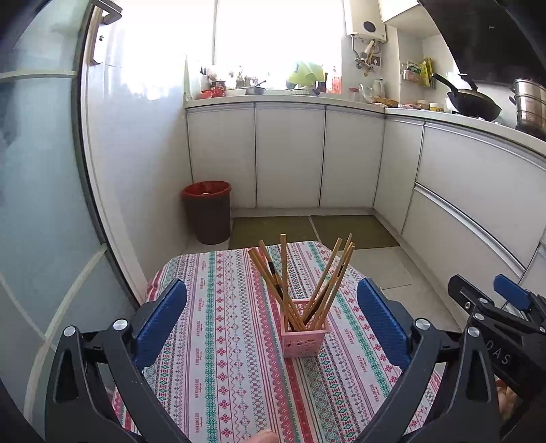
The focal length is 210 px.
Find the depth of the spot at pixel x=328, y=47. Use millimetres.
Roughly 1279 millimetres

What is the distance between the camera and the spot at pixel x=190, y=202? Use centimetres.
Roughly 100.9 centimetres

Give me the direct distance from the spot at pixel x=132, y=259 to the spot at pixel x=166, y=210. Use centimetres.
Roughly 45.7 centimetres

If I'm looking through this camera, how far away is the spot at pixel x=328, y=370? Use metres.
Roughly 0.308 metres

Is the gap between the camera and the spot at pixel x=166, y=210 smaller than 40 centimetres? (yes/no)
No

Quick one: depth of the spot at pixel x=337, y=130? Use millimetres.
Roughly 1105 millimetres

